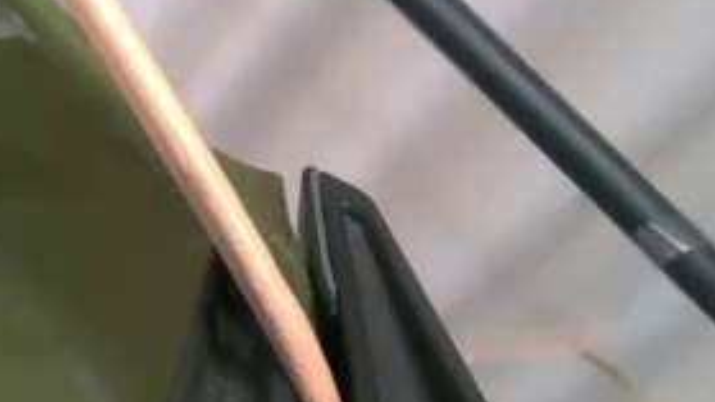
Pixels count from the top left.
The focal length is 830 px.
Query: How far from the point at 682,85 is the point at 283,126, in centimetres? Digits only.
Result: 50.7
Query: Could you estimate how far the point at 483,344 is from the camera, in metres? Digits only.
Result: 1.164
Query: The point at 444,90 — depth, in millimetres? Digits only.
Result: 1099
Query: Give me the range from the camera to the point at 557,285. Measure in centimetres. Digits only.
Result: 111.6
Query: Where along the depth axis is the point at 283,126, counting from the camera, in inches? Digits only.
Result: 47.2
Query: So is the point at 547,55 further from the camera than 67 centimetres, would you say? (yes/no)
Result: yes
